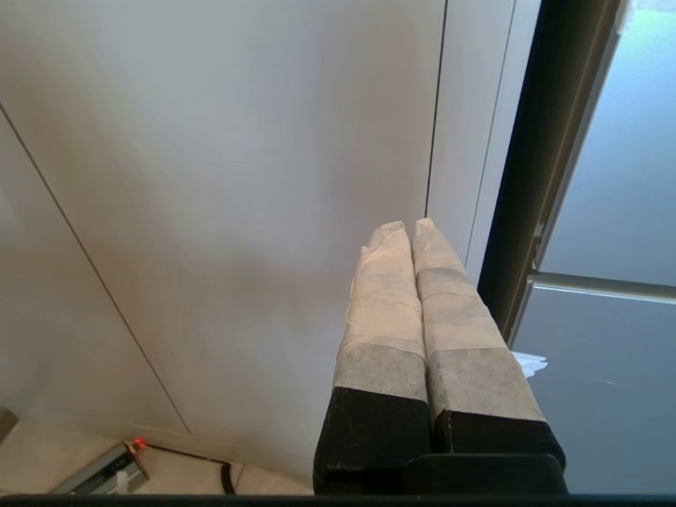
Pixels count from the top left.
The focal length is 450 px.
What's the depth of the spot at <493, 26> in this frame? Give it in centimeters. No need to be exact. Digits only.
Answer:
35
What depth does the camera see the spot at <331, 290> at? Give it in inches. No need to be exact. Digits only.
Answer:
23
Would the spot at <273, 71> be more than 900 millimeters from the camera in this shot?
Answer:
Nope
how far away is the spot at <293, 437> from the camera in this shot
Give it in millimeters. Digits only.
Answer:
919
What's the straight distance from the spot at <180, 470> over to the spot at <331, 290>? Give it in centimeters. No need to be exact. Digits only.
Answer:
70
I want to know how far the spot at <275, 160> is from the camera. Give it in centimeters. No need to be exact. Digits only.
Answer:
48
